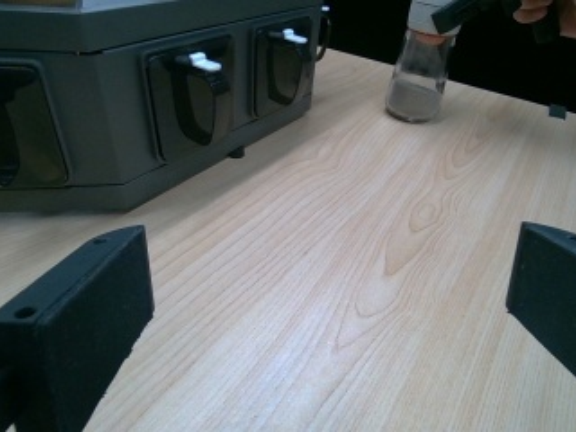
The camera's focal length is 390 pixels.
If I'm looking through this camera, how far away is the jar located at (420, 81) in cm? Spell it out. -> forty-three centimetres
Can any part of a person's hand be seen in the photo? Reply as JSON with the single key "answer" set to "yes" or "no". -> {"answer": "yes"}
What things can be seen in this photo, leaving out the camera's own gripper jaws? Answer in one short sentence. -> A dark unit with handled compartments, a clear glass jar, part of a hand and a black tool sit on or above a table.
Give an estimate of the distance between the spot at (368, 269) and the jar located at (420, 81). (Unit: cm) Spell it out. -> twenty-seven centimetres
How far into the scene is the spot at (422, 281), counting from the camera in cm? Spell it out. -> twenty-six centimetres
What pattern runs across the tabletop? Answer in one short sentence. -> It has a light wood-grain pattern of flowing lines and elongated loops.
